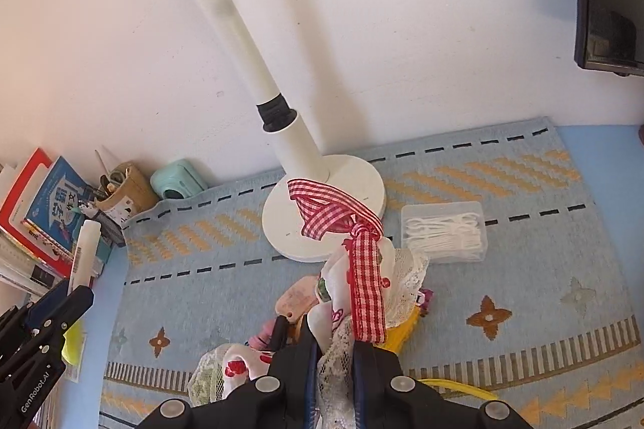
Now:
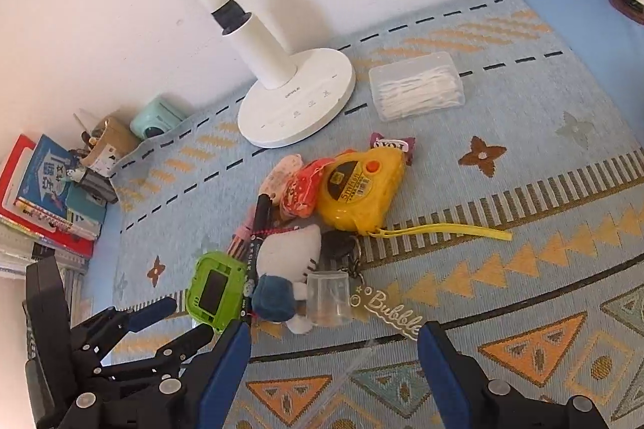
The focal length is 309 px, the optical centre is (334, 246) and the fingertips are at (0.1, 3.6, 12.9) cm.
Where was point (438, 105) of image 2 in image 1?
[459, 257]
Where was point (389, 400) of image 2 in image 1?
out of view
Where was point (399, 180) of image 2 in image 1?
[410, 329]
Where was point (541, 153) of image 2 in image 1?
[542, 321]
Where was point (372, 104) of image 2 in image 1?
[397, 240]
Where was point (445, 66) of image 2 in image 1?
[474, 214]
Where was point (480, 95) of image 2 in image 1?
[500, 250]
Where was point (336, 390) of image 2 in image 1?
out of view
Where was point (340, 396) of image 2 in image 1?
out of view
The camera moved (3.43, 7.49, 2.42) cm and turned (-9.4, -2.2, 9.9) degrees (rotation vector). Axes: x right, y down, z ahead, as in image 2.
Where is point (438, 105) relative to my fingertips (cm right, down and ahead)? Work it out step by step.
In image 1: (459, 257)
Lens distortion: too large to triangulate
Depth by eye ≈ 25.4 cm
Right of the camera ≈ 9.6 cm
Down from the camera ≈ -13.1 cm
Offset = (right, down, depth) - fingertips = (9.6, -13.1, 25.4) - (0.1, 3.6, 12.9) = (9.5, -16.7, 12.5) cm
Between the fingers? no
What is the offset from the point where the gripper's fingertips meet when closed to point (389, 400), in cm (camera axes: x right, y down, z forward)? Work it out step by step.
In image 1: out of view, so can't triangulate
Depth by eye ≈ 20.4 cm
Right of the camera ≈ 4.0 cm
Down from the camera ≈ 11.3 cm
Offset = (right, down, depth) - fingertips = (4.0, 11.3, 20.4) - (0.1, 3.6, 12.9) = (3.9, 7.7, 7.5) cm
Between the fingers? no
